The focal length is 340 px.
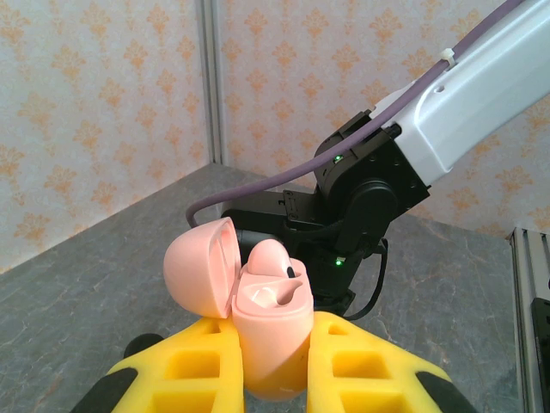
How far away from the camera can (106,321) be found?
0.452 metres

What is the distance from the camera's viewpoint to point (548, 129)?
0.570 m

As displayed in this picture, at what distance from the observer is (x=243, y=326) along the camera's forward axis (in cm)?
7.6

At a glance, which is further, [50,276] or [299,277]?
[50,276]

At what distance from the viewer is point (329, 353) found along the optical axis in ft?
0.224

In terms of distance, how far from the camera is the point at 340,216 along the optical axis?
0.789 ft

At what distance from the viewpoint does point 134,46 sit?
0.665m

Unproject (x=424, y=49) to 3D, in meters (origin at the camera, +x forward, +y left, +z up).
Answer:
(0.610, -0.281, 0.287)

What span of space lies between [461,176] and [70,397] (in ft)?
2.378

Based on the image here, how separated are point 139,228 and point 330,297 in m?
0.465

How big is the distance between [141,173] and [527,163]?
77.2cm

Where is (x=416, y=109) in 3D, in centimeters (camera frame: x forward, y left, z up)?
(21.7, -9.4, 6.3)

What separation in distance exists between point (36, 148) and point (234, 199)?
0.471 metres

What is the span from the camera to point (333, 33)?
2.221 ft

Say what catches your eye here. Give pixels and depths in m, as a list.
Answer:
- seated earbud (270, 255): 0.100 m
- pink charging case (270, 335): 0.074 m

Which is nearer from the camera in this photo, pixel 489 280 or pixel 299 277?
pixel 299 277

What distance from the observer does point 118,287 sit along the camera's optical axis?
1.663 ft

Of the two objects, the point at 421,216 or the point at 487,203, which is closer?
the point at 487,203
